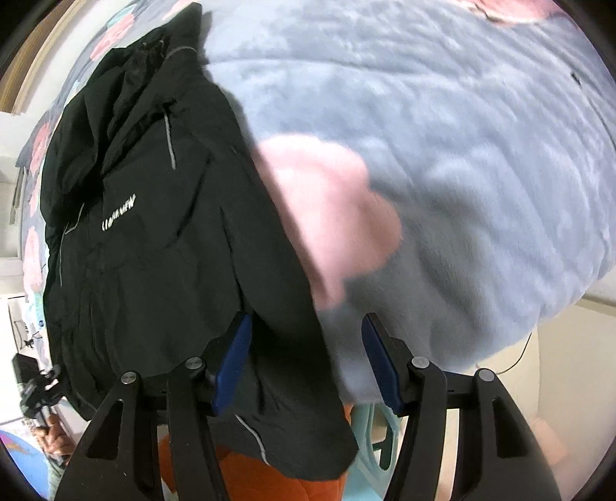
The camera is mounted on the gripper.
Operator: Tell me the distance from the viewpoint to the point at (454, 358).
Options: 0.30 m | 0.03 m | 0.07 m | 0.14 m
Robot: 0.14 m
Operator: How far back from the lens is the point at (449, 317)?
Options: 0.14 m | 0.07 m
Robot: 0.14 m
Operator: Tell me how far into the scene the point at (255, 285) sits, measured from the camera.
Options: 0.07 m | 0.15 m | 0.32 m
Robot: 0.15 m
Operator: Find the distance between the point at (454, 358) and the point at (454, 260).
Options: 0.07 m | 0.02 m | 0.03 m | 0.04 m
Robot: 0.07 m
Operator: Depth reading at the point at (450, 332)?
Options: 0.06 m | 0.09 m | 0.14 m | 0.04 m
Robot: 0.14 m
Operator: Give the depth of the point at (509, 292) relative to the camera.
Options: 0.13 m | 0.08 m
Robot: 0.13 m
